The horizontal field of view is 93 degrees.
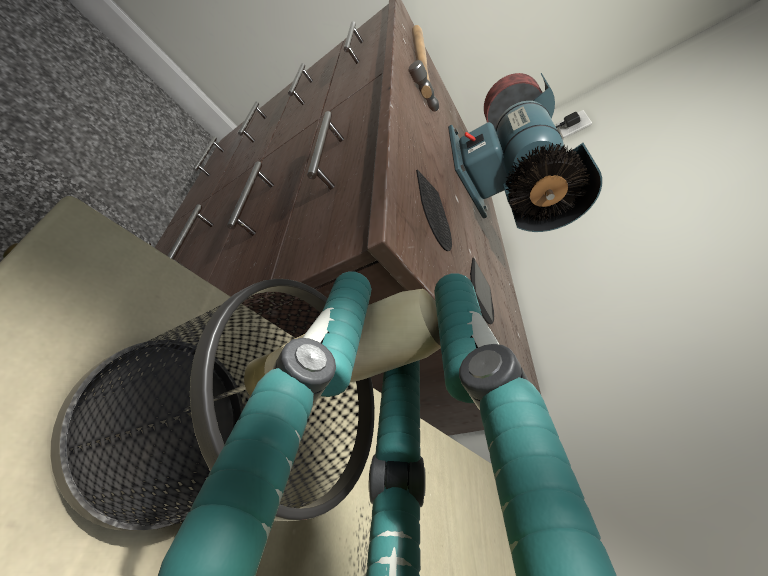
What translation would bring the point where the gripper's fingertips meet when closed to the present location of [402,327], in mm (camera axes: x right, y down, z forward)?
(0, -2, -12)

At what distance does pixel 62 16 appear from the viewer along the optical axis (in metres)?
1.008

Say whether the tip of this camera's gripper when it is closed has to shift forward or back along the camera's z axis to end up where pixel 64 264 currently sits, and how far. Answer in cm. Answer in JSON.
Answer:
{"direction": "forward", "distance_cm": 3.6}

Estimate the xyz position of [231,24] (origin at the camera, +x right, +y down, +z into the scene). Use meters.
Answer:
(-0.452, -0.781, 1.082)

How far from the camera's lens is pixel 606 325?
0.758 meters

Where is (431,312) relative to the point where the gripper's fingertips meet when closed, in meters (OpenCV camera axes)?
(0.009, -0.007, -0.009)

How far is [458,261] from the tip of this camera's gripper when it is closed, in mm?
440

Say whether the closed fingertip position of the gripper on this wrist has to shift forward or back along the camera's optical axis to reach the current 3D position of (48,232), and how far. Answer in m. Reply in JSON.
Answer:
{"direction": "forward", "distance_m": 0.035}

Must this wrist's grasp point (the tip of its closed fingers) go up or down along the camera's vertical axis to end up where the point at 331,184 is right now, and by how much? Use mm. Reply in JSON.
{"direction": "up", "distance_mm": 158}

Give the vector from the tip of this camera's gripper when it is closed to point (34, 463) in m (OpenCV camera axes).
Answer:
(-0.136, 0.050, 0.007)

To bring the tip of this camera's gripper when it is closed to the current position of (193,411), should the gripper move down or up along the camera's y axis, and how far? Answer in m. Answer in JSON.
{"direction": "down", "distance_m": 0.018}

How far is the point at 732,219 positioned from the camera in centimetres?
73.3

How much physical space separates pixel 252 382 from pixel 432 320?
0.255 ft

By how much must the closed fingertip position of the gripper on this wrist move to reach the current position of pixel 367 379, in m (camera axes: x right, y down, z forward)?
(-0.014, 0.026, 0.035)

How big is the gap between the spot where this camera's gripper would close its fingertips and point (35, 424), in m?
0.145

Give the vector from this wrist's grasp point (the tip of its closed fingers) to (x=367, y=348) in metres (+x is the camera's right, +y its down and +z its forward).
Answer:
(-0.012, 0.005, -0.007)

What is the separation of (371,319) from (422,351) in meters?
0.020

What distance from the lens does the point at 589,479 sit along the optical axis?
0.633 metres

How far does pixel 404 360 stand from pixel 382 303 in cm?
2.1

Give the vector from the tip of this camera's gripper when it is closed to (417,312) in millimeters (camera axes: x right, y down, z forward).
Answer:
(4, -7, -12)
